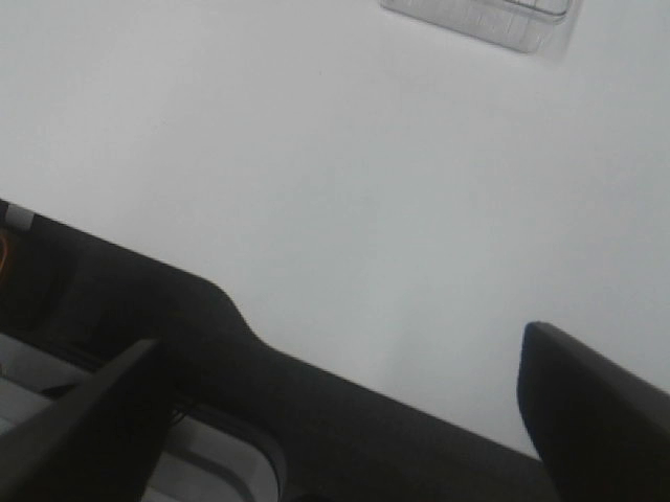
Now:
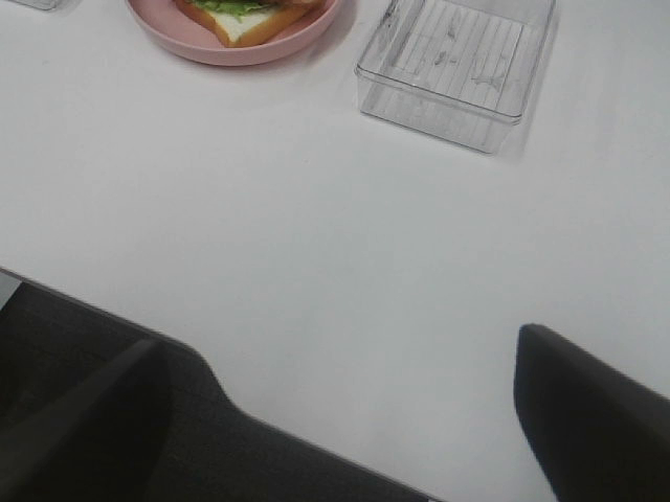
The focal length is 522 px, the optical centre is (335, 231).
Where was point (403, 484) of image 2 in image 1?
[418, 409]
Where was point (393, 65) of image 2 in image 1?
out of view
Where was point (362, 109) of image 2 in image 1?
[382, 2]
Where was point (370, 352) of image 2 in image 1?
[387, 286]
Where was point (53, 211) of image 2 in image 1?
[60, 143]
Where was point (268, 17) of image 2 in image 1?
out of view
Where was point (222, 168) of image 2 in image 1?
[228, 86]
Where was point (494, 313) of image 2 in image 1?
[517, 241]
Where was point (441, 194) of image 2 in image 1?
[468, 106]
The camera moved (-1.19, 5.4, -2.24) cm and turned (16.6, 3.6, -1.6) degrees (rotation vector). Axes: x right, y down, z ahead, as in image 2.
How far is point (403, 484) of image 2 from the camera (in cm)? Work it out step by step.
Match in image 1: (418, 409)
Lens distortion: small
With the camera's turn undone = (418, 409) rotated by (-16.6, -3.6, 1.6) degrees = (387, 602)
Disparity in y = 602 - 484 = 118 px
Pixels from centre = 602 - 231 = 371 px
Depth = (focal length × move down - pixels from centre × move ahead) / disparity = (522 × 5.4 - 371 × (-2.24)) / 118 = (2818.8 - (-831.04)) / 118 = 3649.84 / 118 = 30.9 cm
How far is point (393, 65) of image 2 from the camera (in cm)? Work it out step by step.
Match in image 1: out of view, so can't triangulate
Estimated depth ≈ 47.5 cm
